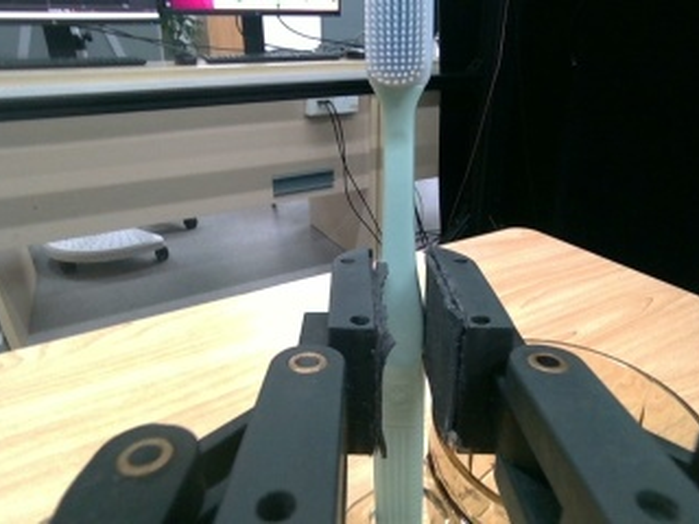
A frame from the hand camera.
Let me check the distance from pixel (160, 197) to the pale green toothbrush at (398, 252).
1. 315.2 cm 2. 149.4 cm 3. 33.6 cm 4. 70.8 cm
2. 149.4 cm

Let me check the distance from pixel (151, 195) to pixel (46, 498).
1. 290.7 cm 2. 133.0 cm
2. 133.0 cm

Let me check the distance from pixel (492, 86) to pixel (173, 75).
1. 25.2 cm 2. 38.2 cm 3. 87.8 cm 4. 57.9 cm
3. 87.8 cm

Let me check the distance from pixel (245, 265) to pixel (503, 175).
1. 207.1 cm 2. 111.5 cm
2. 111.5 cm

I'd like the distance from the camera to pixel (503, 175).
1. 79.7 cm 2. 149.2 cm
2. 149.2 cm

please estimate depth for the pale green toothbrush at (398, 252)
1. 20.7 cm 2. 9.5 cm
2. 9.5 cm

